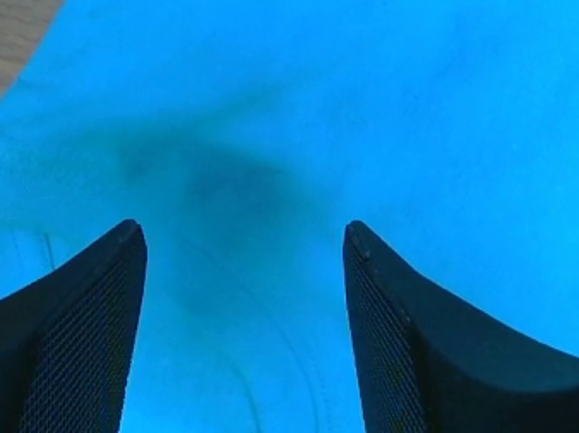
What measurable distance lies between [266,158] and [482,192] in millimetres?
57

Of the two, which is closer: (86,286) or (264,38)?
(86,286)

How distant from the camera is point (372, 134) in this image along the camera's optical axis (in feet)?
0.568

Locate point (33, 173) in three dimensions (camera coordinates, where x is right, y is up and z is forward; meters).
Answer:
(-0.068, 0.011, 0.176)

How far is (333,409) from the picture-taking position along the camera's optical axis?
0.197 m

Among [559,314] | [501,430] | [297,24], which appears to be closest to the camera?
[501,430]

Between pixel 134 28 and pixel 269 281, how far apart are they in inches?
2.99

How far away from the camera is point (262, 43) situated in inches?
6.53

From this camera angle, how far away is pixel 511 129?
0.173m

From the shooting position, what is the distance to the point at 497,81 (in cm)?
16.9

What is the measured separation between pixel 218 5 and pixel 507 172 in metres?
0.086

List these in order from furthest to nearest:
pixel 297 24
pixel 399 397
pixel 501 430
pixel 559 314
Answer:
pixel 559 314 > pixel 297 24 > pixel 399 397 > pixel 501 430

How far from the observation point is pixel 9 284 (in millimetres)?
185

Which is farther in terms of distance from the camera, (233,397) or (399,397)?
(233,397)

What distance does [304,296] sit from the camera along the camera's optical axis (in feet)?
0.612

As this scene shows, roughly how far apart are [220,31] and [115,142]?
4.0 centimetres

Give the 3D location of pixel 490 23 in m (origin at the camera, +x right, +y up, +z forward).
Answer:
(0.050, 0.048, 0.165)

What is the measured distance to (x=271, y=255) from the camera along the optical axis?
0.600 feet

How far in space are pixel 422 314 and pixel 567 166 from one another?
0.101 metres

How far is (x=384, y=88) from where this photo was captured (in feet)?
0.556

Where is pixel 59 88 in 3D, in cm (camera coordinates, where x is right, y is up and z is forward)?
(-6.0, 3.3, 17.0)

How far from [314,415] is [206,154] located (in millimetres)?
81

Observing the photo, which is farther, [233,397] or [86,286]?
[233,397]
